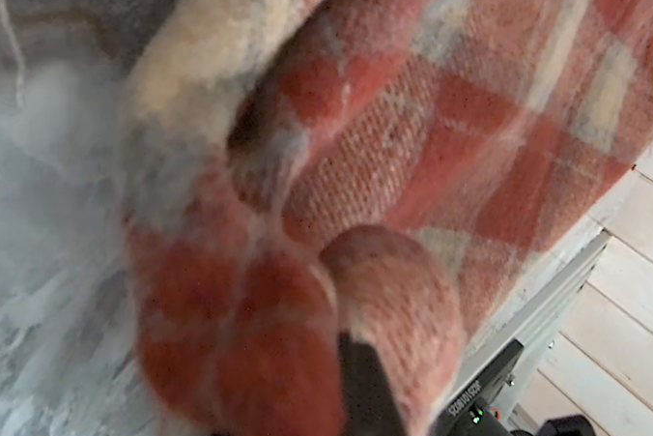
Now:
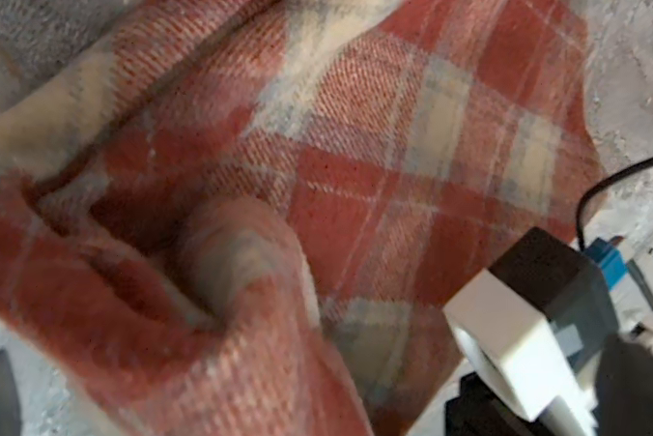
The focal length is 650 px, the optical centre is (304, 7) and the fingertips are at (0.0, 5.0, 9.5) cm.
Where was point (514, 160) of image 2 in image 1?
[592, 92]
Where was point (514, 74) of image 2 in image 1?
out of view
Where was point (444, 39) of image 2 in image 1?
out of view
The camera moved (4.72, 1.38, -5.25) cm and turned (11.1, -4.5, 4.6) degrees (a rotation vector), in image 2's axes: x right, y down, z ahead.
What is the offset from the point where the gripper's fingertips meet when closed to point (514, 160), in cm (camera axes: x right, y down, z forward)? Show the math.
Same point in image 1: (592, 92)
Lens distortion: small
With the camera's turn undone = (592, 92) rotated by (-11.1, 4.5, -4.6) degrees = (682, 203)
Disparity in x = 682 - 514 = 168 px
Pixels from centre = 682 - 304 = 378 px
Depth = (focal length · move right - pixels from centre · move ahead) / disparity = (650 · 4.72 - 378 · (-5.25)) / 168 = (3068 - (-1984.5)) / 168 = 5052.5 / 168 = 30.1 cm
Right of the camera ≈ 9.7 cm
Down from the camera ≈ 6.7 cm
From the fingertips = (right, down, depth) - fingertips = (9.7, 6.7, 30.1) - (0.0, 5.0, 9.5) = (9.7, 1.7, 20.6) cm
Between the fingers? no
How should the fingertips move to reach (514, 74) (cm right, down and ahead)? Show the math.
Same point in image 1: out of view, so can't triangulate
Estimated depth ≈ 29.1 cm
Right of the camera ≈ 9.4 cm
Down from the camera ≈ 2.8 cm
From the fingertips = (right, down, depth) - fingertips = (9.4, 2.8, 29.1) - (0.0, 5.0, 9.5) = (9.4, -2.2, 19.6) cm
Between the fingers? no
